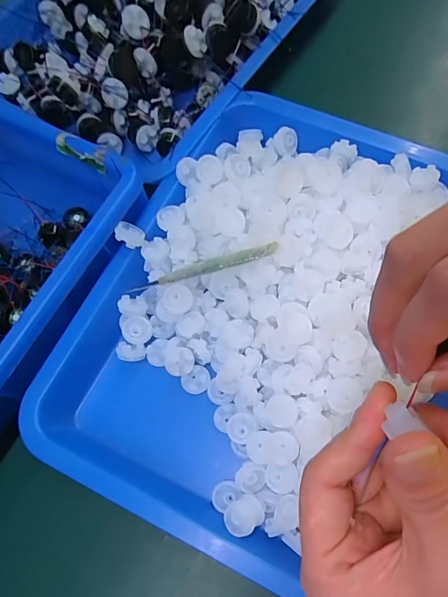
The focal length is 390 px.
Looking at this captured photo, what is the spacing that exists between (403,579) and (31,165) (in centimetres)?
40.5

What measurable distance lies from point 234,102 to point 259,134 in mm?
31

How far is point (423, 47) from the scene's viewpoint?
39.1 cm

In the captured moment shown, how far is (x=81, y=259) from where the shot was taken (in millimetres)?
292

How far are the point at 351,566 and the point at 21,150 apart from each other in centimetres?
40.3

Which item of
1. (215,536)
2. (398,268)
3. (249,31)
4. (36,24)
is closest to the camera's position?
(398,268)

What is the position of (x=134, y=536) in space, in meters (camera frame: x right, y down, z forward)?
(-0.062, 0.168, 0.260)

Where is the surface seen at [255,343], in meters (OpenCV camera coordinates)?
(0.023, 0.033, 0.267)

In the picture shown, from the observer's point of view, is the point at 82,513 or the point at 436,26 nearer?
the point at 82,513

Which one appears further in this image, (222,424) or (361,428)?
(222,424)

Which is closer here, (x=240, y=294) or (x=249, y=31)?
(x=240, y=294)

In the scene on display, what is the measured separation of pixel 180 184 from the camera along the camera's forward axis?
0.33 meters

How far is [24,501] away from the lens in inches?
11.41

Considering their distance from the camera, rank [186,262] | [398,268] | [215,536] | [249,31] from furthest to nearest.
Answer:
1. [249,31]
2. [186,262]
3. [215,536]
4. [398,268]

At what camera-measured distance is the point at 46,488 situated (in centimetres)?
29.2

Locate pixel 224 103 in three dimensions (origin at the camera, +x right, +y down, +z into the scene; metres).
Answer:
(0.004, -0.154, 0.356)

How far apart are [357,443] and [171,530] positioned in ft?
0.52

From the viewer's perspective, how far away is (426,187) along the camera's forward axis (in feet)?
0.94

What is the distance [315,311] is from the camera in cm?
24.5

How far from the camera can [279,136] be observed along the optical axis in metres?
0.34

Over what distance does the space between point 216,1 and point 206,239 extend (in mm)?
199

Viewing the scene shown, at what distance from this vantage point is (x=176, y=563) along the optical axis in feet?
0.79

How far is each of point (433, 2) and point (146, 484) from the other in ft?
1.65
